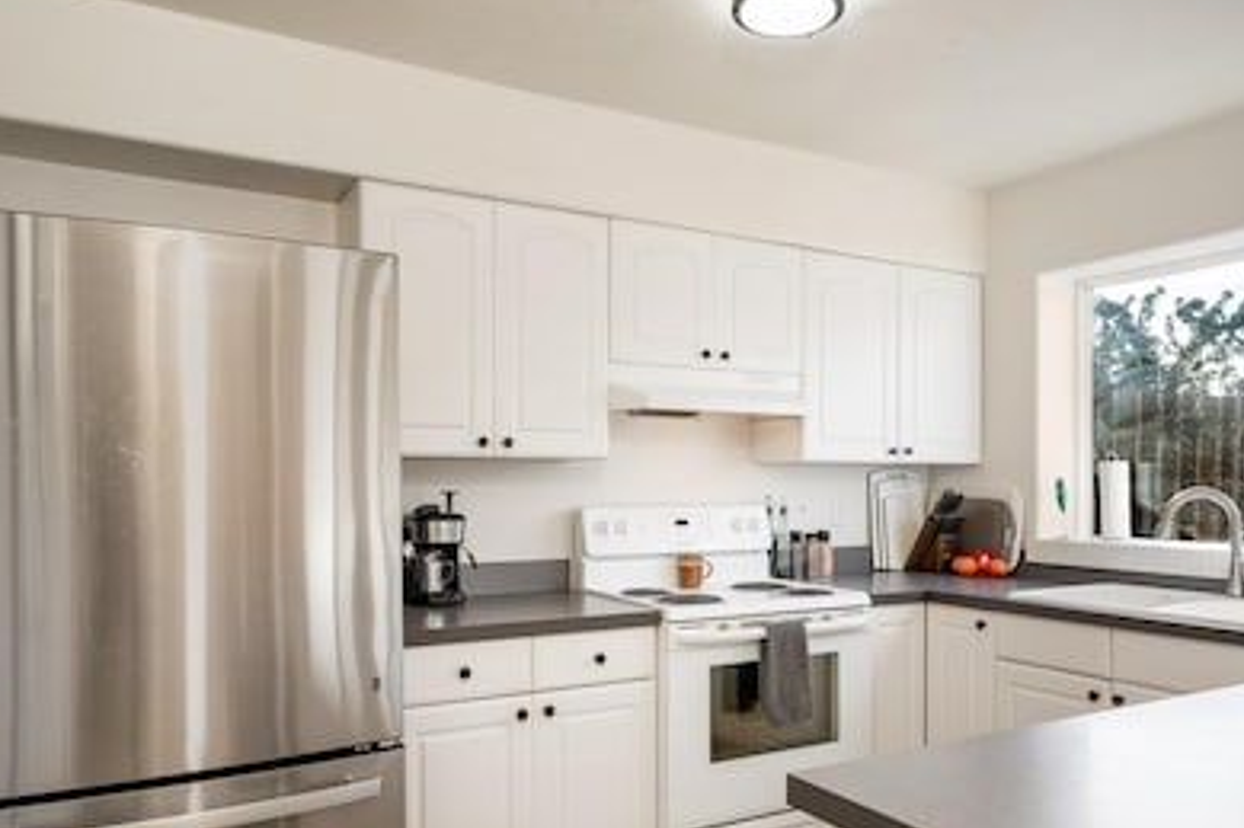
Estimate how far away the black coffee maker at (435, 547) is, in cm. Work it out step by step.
Edge pixels: (445, 491), (446, 606)
Physical span: about 34.1 cm
Span in the image = sqrt((446 - 445)^2 + (606 - 491)^2) = 115 px
Focal length: about 970 px
Distance = focal length * physical span / span in the image = 970 * 34.1 / 115 = 287.6 cm
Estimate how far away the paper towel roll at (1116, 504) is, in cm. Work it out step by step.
Edge pixels: (1112, 458), (1116, 540)
Physical span: about 31.3 cm
Span in the image = sqrt((1116 - 1112)^2 + (540 - 458)^2) = 82 px
Distance = focal length * physical span / span in the image = 970 * 31.3 / 82 = 370.3 cm
